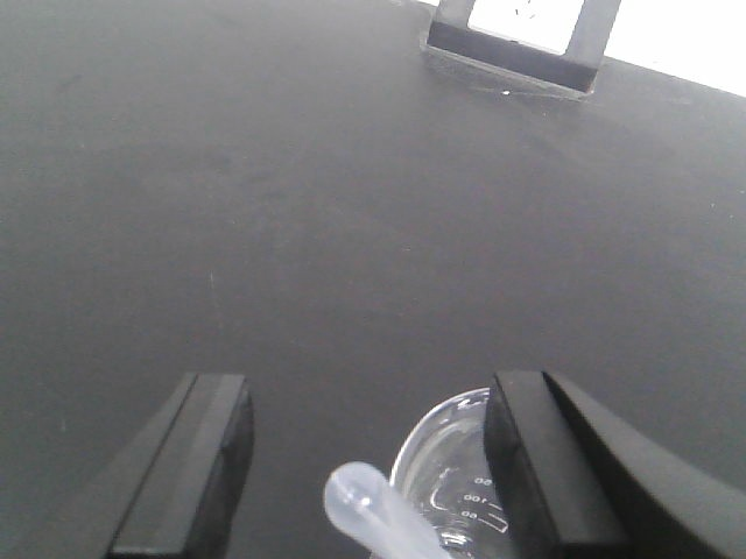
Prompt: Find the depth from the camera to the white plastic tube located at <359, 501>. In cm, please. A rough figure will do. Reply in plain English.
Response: I'd estimate 12 cm.

